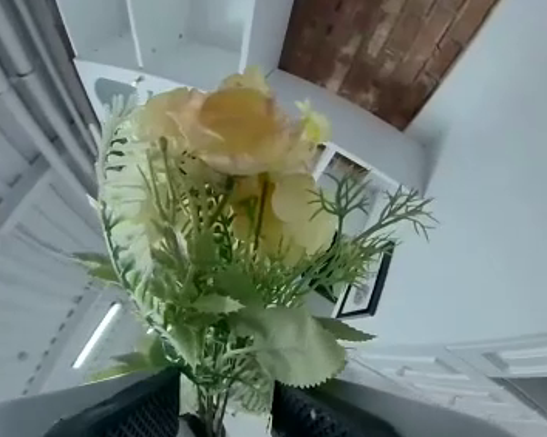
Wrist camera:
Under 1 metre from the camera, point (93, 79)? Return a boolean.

true

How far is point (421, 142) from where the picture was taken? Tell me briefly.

Point (421, 142) lies at roughly 0.66 metres from the camera.

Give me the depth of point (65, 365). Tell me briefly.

The depth of point (65, 365) is 2.00 metres.

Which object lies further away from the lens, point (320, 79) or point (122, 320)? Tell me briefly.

Comparing how far point (320, 79) and point (122, 320) are from the camera, the farther is point (122, 320).

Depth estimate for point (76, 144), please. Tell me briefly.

Point (76, 144) has a depth from the camera of 1.26 metres.

